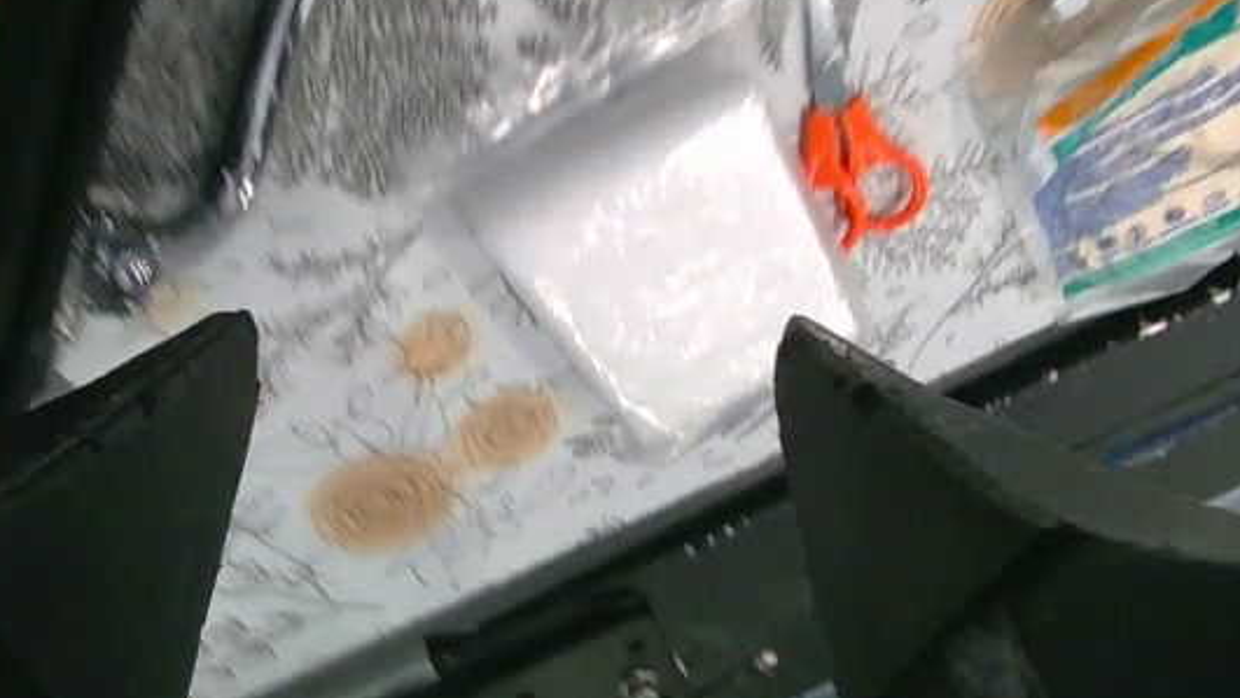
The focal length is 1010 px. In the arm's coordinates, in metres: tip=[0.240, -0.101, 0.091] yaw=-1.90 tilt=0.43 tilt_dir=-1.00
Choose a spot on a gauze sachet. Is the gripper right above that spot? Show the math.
Gauze sachet: pixel (636, 208)
Going straight down, the gripper lands at: (405, 99)
Gap right in the image ≈ 0.045 m
Gap up in the image ≈ -0.021 m
Image right, in the arm's axes = (cos(yaw), sin(yaw)) = (cos(-1.90), sin(-1.90)) = (-0.323, -0.946)
Image up, in the arm's axes = (-sin(yaw), cos(yaw)) = (0.946, -0.323)
Move = gap right × image right + gap up × image up = 0.045 × (-0.323, -0.946) + (-0.021) × (0.946, -0.323) = (-0.034, -0.036) m
Goal = tip + move = (0.240, -0.101) + (-0.034, -0.036) = (0.206, -0.137) m
Distance to move = √((-0.034)² + (-0.036)²) = 0.050 m
Lined up (within 0.02 m)? 0.050 ≥ 0.02, so no
